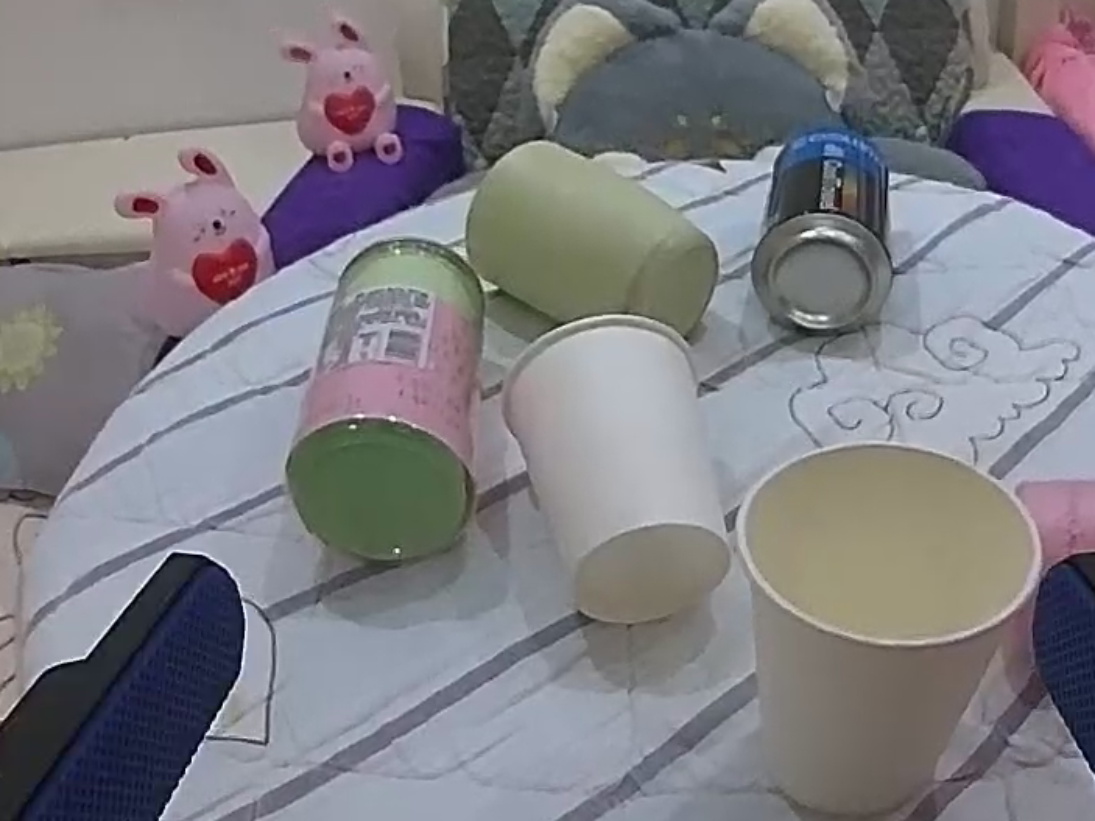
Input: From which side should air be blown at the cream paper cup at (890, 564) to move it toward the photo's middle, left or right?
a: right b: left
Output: a
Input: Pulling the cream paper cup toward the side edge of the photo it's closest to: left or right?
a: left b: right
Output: b
